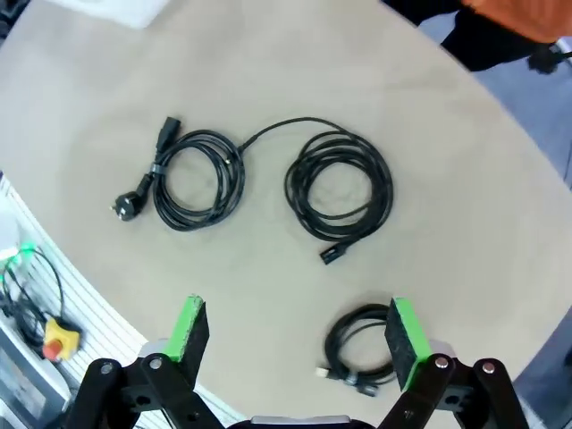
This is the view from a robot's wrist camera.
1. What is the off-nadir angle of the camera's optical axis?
6 degrees.
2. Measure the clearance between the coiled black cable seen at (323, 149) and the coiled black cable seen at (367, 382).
7 cm.
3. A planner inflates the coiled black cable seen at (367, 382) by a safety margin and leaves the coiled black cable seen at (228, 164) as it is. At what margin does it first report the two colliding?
19 cm.
